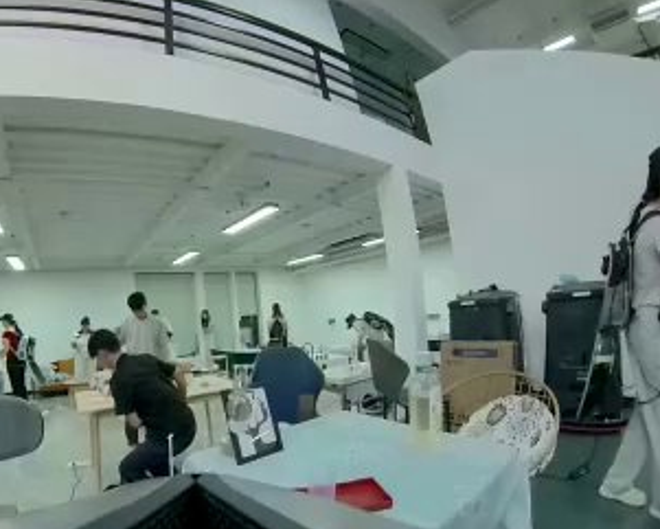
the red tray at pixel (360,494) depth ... 0.58 meters
